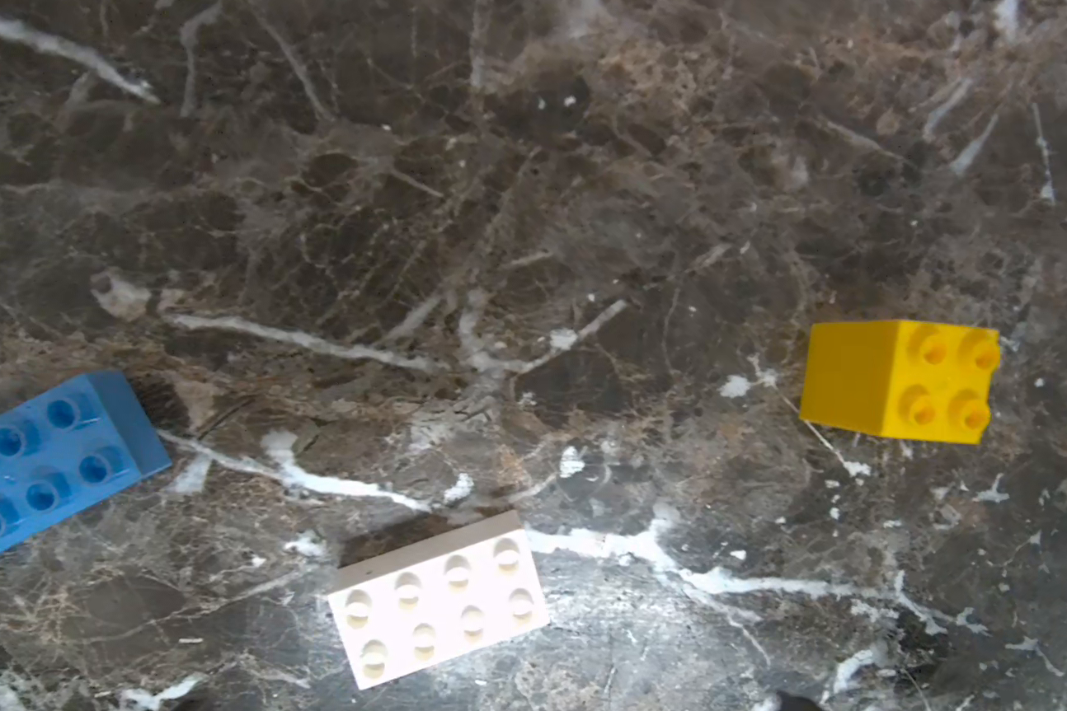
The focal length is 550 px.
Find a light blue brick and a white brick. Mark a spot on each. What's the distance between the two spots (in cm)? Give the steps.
Light blue brick: at (20, 473), depth ≈ 15.6 cm
White brick: at (438, 596), depth ≈ 17.3 cm
Difference across the image ≈ 12.2 cm
Depth difference = 17.3 - 15.6 = 1.7 cm
Total distance = sqrt(difference across the image^2 + depth difference^2) = sqrt(12.2^2 + 1.7^2) = 12.3 cm
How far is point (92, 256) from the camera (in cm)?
16.8
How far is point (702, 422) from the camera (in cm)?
19.4
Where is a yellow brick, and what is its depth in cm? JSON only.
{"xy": [901, 379], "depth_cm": 15.7}
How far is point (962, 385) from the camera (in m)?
0.16
